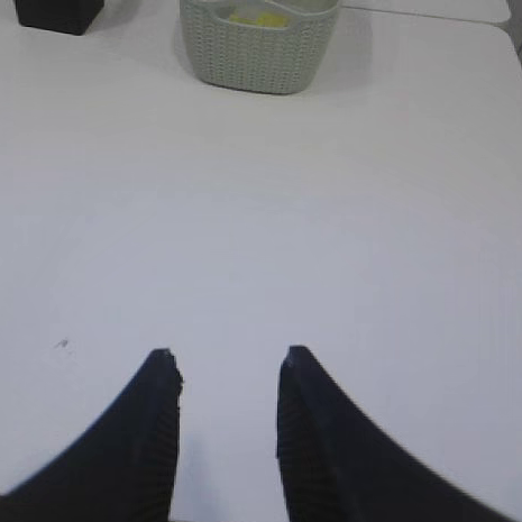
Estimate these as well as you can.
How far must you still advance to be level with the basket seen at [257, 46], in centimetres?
roughly 43.5cm
